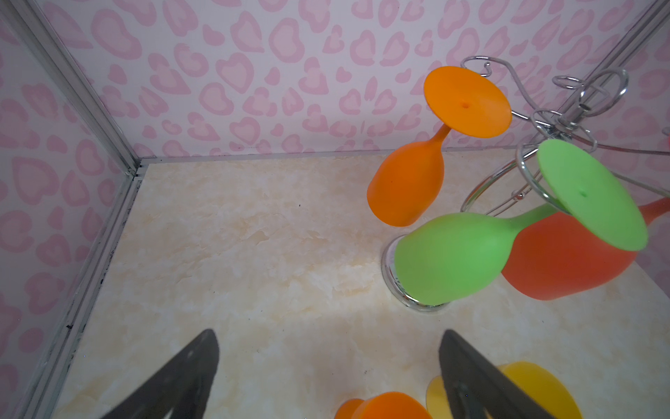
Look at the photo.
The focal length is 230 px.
Question: Depth check: which is nearer the camera, pixel (370, 195) or pixel (578, 13)?
Answer: pixel (370, 195)

Question: Distance of pixel (287, 127) from the lens, in centimeters? Round it. Say it as you would aloud.
Answer: sixty-one centimetres

Question: Camera-to-pixel (223, 210) range, in centimeters? Round it. Say it as you would aloud.
Answer: fifty-two centimetres

Question: How far from the camera would you say pixel (326, 195) is, in centimeters? Round it. Say it as you would aloud.
Answer: fifty-seven centimetres

